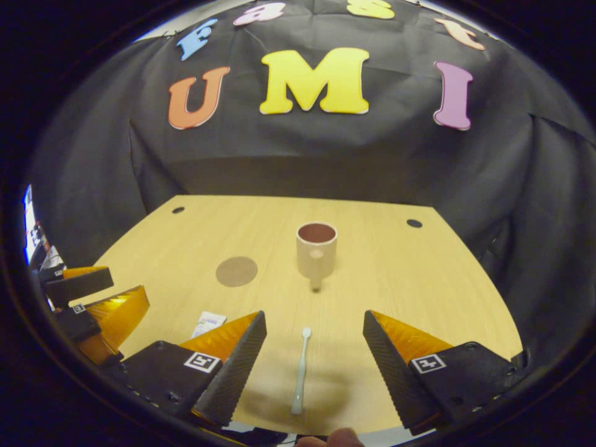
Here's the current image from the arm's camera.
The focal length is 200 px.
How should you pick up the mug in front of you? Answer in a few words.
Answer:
Grip it gently, keeping it upright.
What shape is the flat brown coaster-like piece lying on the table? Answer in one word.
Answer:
Round
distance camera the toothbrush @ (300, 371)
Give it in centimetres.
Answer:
20.6 cm
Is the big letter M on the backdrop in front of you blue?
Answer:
No, the big letter M is yellow.
